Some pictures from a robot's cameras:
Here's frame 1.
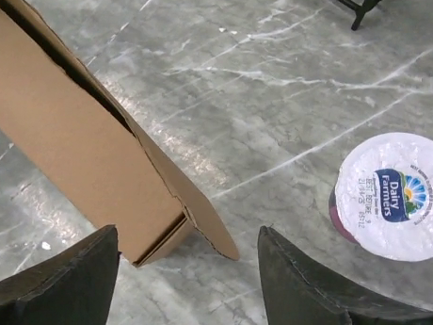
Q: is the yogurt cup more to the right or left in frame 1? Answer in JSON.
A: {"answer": "right"}
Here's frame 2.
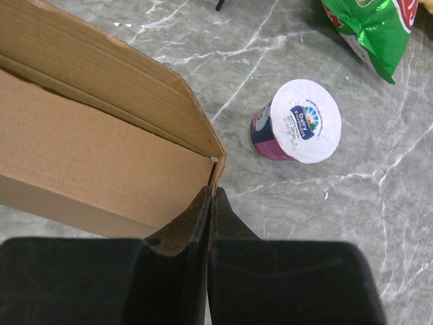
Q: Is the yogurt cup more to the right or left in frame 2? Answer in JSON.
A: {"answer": "right"}
